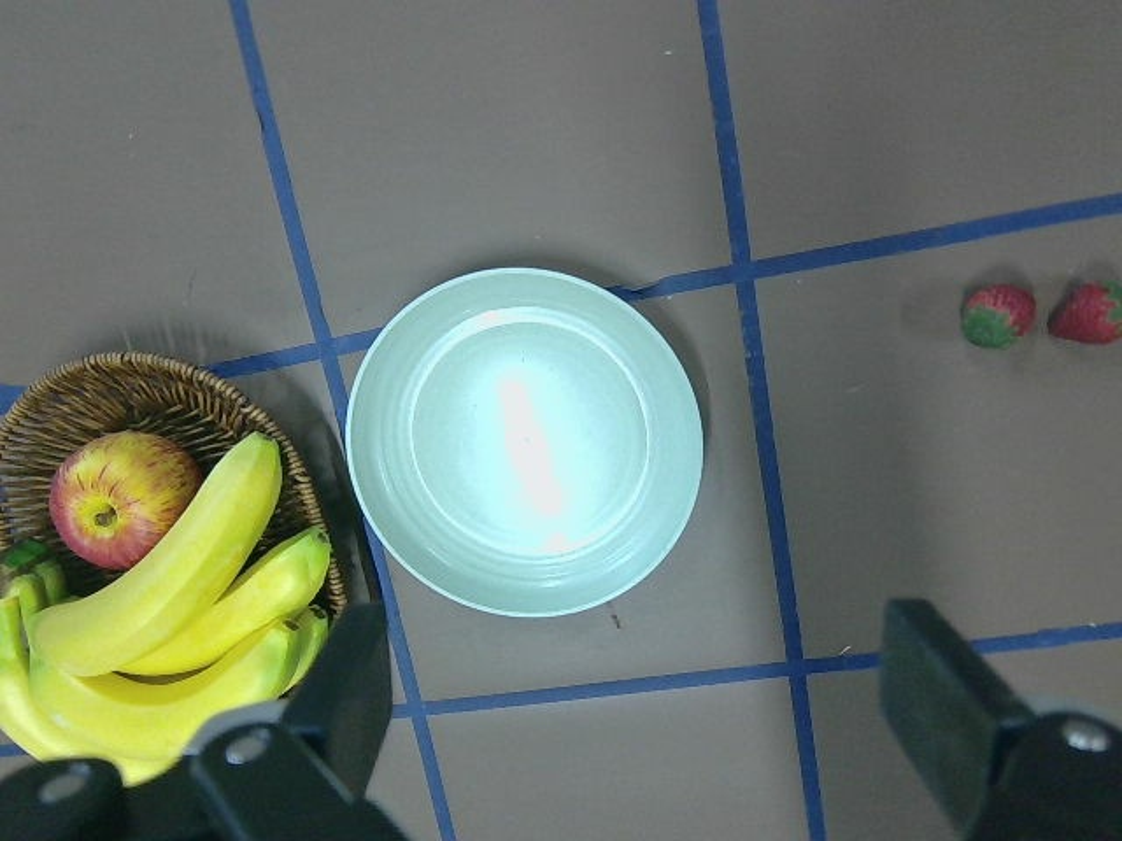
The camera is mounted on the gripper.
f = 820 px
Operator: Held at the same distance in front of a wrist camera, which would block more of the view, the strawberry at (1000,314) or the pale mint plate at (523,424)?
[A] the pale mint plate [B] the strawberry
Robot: A
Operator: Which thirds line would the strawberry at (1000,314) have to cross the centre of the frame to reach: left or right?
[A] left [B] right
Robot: A
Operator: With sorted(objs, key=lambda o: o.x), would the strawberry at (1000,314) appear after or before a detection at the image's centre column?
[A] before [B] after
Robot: B
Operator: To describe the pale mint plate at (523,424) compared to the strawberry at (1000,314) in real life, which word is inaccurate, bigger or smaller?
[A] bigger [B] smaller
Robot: B
